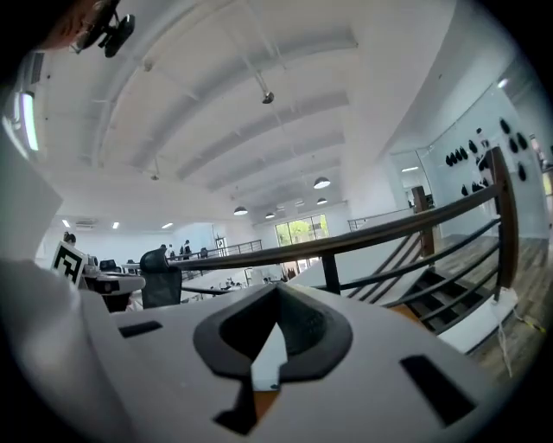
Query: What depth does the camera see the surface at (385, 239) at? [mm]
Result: Approximately 457 mm.
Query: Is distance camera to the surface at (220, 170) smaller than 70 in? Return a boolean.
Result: false
